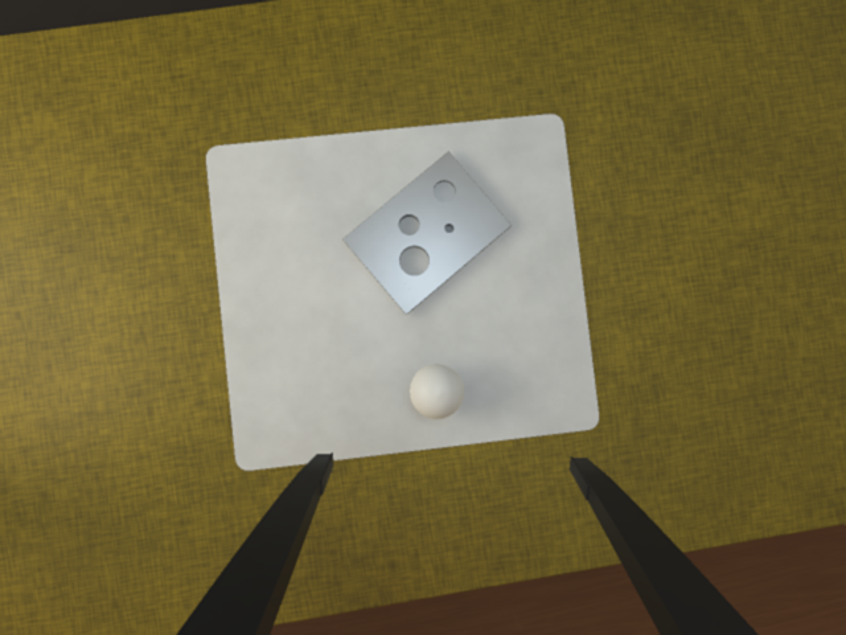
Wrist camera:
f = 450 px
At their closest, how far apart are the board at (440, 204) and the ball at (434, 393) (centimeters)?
4.5

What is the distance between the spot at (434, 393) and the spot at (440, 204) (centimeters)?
15.5

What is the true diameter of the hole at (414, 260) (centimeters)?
2.5

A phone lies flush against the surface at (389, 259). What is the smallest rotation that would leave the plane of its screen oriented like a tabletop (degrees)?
0

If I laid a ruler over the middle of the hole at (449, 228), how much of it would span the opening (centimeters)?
0.8

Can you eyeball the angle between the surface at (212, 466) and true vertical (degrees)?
90

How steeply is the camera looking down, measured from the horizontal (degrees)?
88

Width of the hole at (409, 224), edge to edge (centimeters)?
1.8

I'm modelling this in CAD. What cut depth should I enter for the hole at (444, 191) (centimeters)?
0.4

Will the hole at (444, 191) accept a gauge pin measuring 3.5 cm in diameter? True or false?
false

